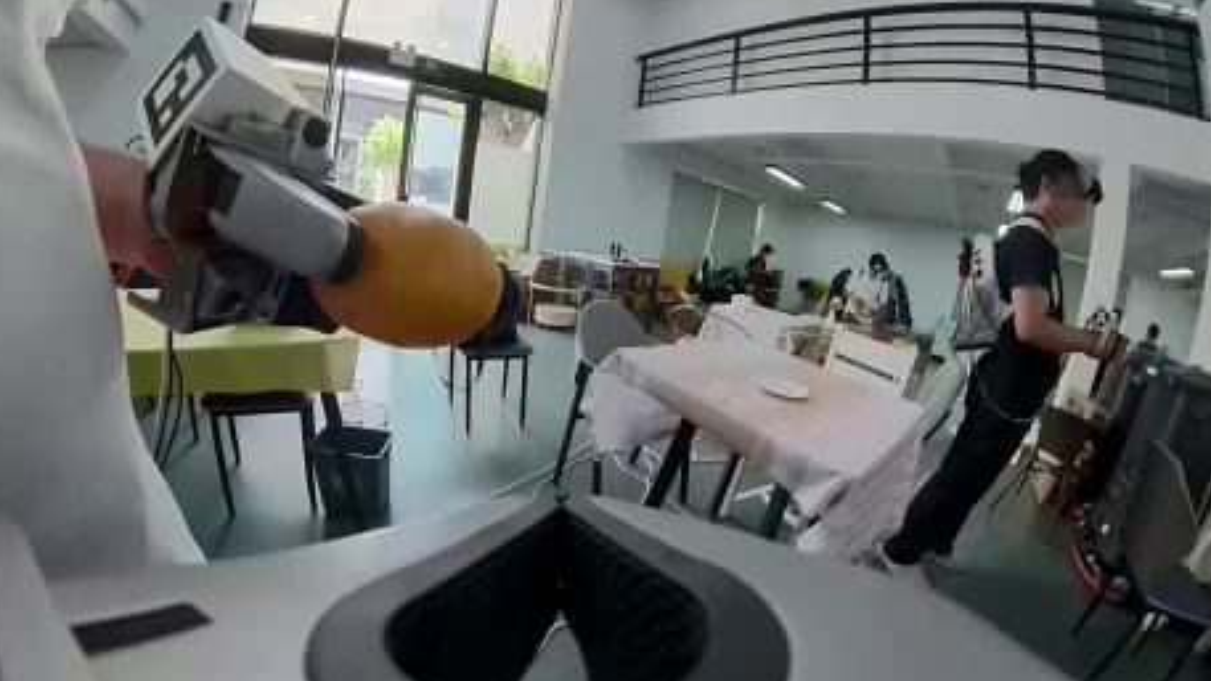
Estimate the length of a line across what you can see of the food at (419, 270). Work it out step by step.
Physical span ≈ 5.7 cm
Edge pixels: (383, 344), (447, 216)
Apparent span = √((447 − 383)² + (344 − 216)²) = 143 px
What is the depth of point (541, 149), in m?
4.904
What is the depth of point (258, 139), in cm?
17.0
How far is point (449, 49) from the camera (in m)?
3.986
